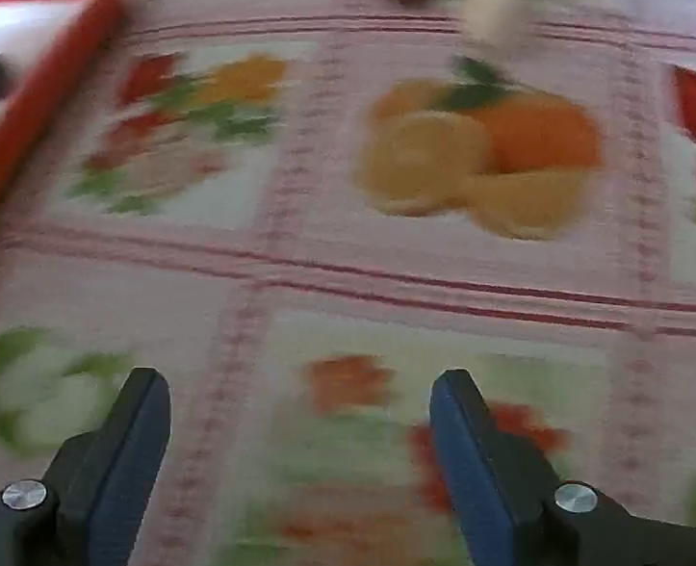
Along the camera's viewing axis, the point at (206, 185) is 213 mm out.
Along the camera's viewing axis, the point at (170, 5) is 278 mm out.
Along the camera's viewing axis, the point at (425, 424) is 159 mm out.
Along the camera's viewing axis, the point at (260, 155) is 215 mm out.
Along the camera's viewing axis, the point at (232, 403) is 171 mm out.
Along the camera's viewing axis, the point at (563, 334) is 162 mm out.
